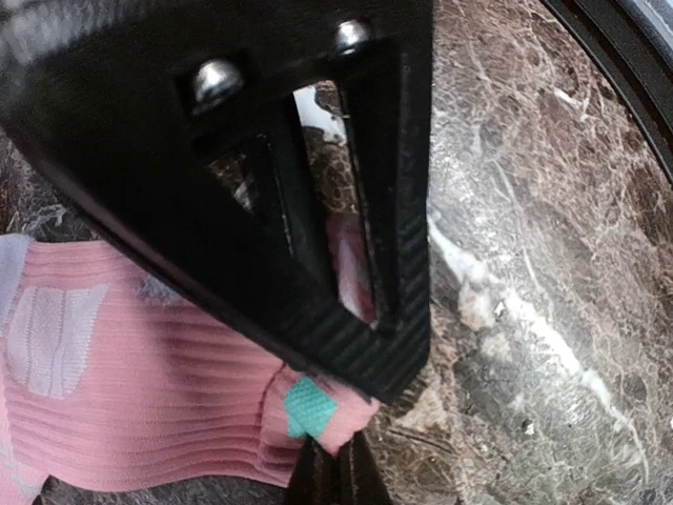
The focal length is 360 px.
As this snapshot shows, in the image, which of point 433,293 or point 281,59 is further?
point 433,293

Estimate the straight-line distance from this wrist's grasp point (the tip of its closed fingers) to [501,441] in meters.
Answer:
0.052

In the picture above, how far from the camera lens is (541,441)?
92 millimetres

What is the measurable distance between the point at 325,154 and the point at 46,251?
11.6 centimetres

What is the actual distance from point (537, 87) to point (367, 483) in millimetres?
131

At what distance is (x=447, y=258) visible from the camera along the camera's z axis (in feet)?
0.336

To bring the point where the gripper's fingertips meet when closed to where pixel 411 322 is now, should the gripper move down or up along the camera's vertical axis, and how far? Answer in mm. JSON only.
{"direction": "up", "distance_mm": 41}

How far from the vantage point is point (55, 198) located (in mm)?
124

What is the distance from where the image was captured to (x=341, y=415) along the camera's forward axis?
0.263 ft

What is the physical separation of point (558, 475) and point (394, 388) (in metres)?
0.087

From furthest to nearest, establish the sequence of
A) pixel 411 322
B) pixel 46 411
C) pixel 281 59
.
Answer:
pixel 46 411, pixel 411 322, pixel 281 59

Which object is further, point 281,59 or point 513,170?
point 513,170

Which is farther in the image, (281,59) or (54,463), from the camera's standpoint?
(54,463)

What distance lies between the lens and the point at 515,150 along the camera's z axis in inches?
4.04

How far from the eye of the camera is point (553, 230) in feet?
0.324

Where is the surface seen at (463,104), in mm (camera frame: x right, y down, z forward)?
(45, -49, 106)

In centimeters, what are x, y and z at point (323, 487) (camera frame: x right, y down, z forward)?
(-0.1, 5.4, 7.2)

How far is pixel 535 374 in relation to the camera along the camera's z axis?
0.095 metres

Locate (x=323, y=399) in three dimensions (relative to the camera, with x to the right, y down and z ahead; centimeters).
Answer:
(-0.1, 3.5, 8.2)

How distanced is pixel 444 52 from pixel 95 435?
6.58 inches

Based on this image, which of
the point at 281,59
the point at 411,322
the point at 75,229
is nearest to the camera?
the point at 281,59

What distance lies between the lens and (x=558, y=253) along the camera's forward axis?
0.098 metres

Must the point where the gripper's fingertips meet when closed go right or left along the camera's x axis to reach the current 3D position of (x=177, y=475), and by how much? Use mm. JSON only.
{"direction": "left", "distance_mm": 47}

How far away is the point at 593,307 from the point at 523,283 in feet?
0.093

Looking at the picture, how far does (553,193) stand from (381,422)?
0.296 feet

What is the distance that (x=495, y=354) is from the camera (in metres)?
0.097

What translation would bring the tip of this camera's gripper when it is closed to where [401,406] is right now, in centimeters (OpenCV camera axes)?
(1.9, -0.9, 0.7)
